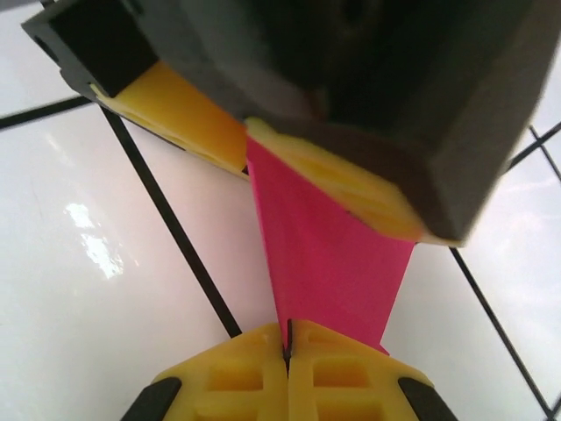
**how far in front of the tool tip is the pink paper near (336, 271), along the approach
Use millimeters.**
Estimated 32 mm.

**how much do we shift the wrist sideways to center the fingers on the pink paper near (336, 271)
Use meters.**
Roughly 0.017 m to the right.

